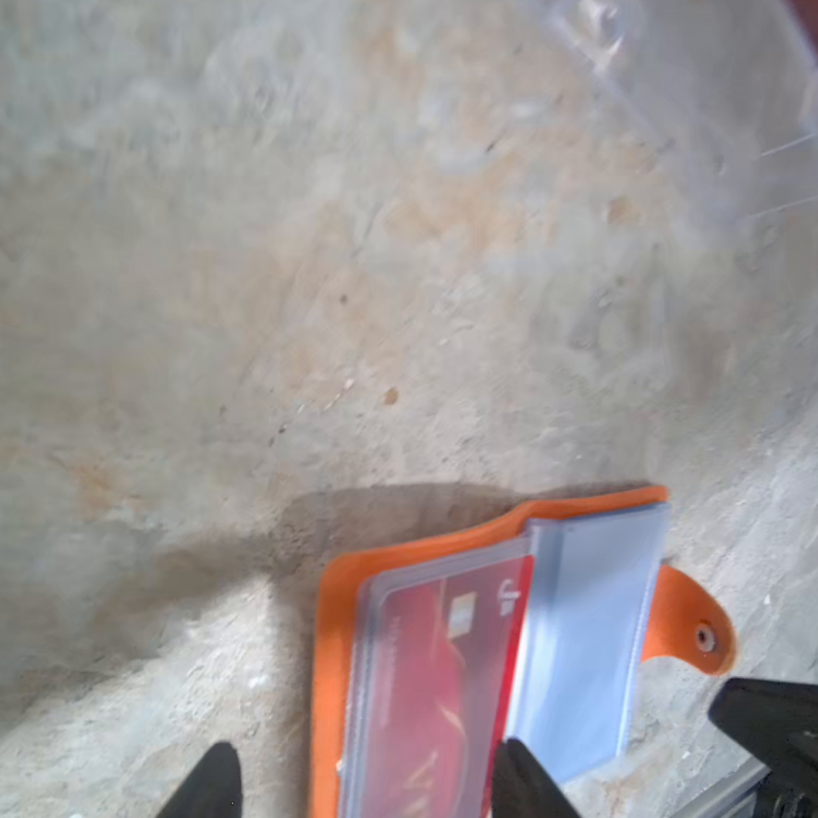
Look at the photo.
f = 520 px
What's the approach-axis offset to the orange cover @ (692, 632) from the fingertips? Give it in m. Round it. 0.09
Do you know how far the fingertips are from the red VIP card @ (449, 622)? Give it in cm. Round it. 4
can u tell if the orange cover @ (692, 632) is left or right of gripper right
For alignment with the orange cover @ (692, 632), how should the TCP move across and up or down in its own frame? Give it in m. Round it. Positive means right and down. (0.13, 0.05)
